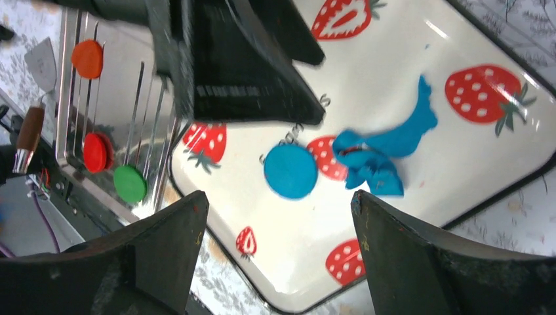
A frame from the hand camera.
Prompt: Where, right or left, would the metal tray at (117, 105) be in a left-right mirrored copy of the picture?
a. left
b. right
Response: b

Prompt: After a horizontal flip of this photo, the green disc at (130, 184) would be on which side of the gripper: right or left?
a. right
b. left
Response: a

